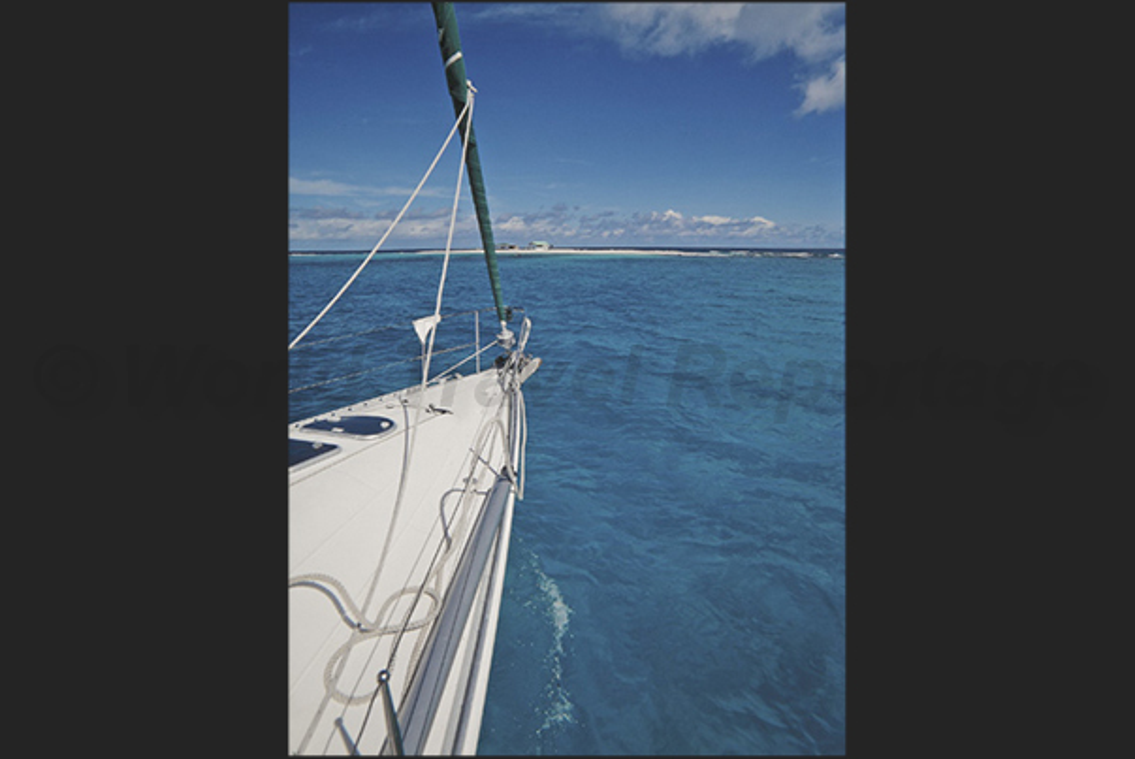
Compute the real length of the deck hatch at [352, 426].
around 0.55 m
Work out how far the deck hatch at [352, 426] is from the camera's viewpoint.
around 3.17 m
